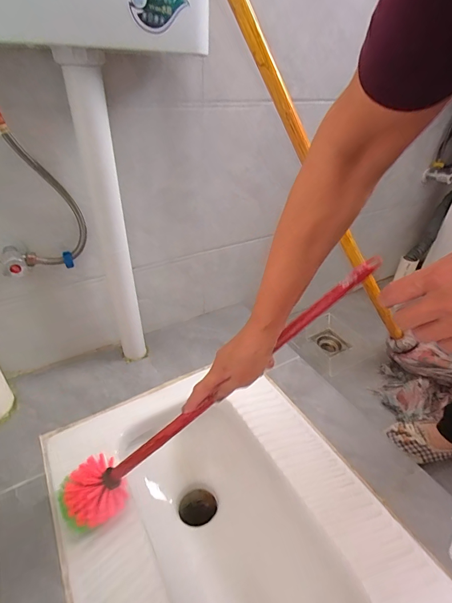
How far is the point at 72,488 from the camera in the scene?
17.80 inches

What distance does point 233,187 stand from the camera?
728 millimetres

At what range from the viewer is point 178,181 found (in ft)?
2.177

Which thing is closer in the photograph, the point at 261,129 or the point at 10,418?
the point at 10,418

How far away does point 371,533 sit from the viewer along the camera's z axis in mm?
471

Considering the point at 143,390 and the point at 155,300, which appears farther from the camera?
the point at 155,300

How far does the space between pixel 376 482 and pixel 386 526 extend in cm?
6.3

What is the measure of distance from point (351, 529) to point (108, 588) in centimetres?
33.4

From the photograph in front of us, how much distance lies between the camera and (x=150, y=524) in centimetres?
59.1

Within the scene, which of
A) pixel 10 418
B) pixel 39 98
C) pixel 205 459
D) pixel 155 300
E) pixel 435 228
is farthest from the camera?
pixel 435 228

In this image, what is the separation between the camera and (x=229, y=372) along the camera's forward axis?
400 millimetres

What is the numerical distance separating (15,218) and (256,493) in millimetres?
658

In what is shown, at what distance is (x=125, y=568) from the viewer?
0.433 meters

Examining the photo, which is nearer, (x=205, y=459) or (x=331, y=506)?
(x=331, y=506)

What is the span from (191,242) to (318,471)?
0.515m

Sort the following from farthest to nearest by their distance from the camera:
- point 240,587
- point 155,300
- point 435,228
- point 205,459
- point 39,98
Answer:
1. point 435,228
2. point 155,300
3. point 205,459
4. point 240,587
5. point 39,98

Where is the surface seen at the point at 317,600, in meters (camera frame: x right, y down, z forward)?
(0.143, 0.465, 0.518)

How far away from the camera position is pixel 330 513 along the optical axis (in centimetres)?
49.3

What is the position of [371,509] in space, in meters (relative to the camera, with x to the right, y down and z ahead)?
(0.217, 0.308, 0.495)

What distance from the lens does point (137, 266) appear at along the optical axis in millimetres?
711

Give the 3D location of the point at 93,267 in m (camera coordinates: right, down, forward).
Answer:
(-0.262, -0.067, 0.659)

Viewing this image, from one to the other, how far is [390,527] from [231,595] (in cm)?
27.5

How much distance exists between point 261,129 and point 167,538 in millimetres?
802
